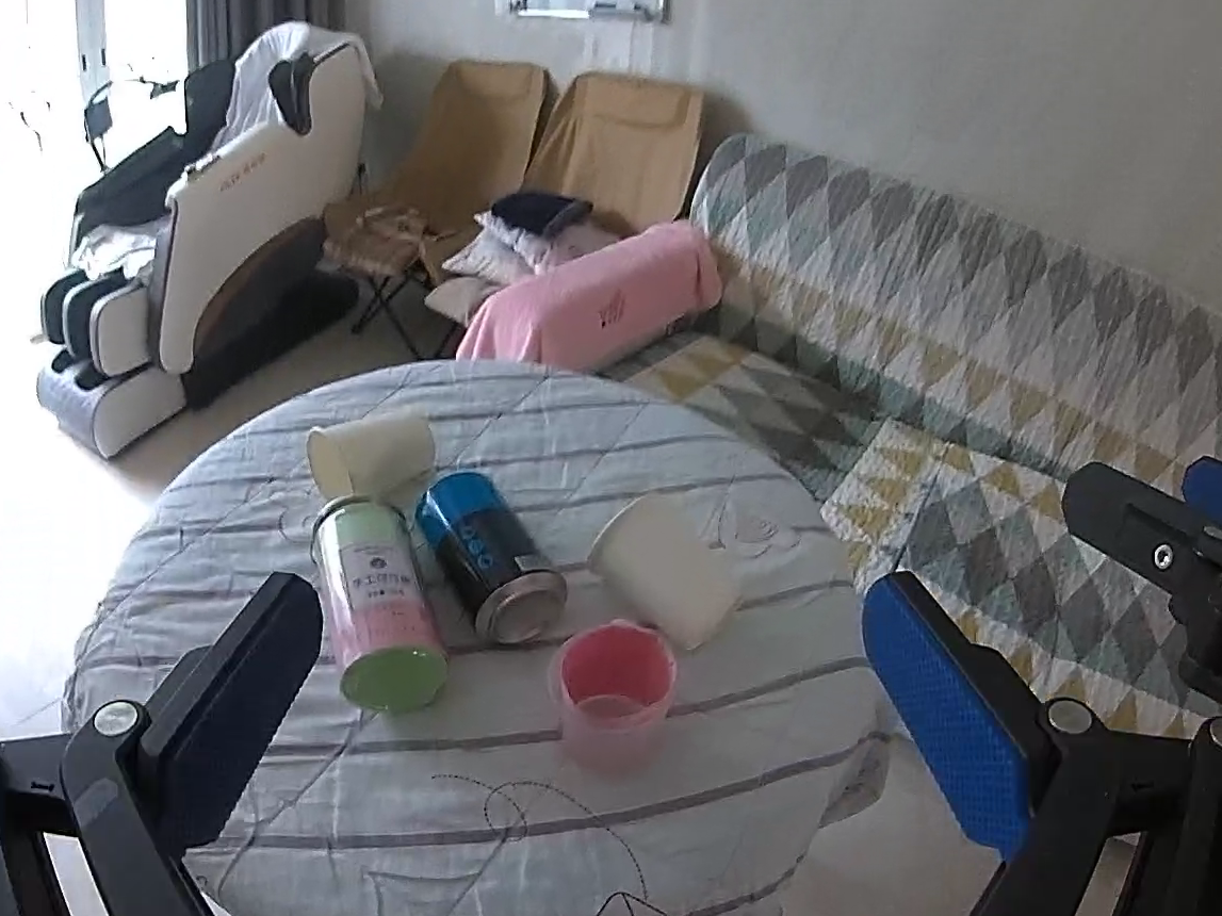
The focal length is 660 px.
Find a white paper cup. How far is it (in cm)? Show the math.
Position in the image: (646, 554)
Edges: (614, 517), (724, 621)
Size in pixels = sqrt((724 - 614)**2 + (621 - 517)**2) = 151 px
Physical size ~ 9.8 cm
Depth = focal length * physical size / size in pixels = 660 * 9.8 / 151 = 42.8 cm
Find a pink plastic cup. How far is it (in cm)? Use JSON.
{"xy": [611, 680], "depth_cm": 35.4}
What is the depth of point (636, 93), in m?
1.669
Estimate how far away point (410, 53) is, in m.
2.265
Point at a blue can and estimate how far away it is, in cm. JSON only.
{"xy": [509, 588], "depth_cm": 37.7}
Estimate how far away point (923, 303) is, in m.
1.225
